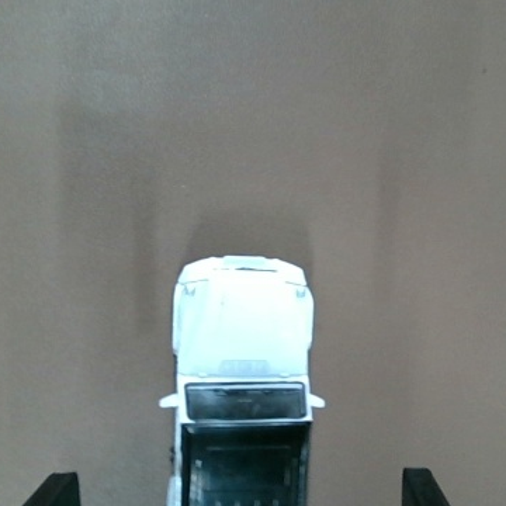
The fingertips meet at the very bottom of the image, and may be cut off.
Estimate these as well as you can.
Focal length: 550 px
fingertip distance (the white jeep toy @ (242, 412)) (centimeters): 2.2
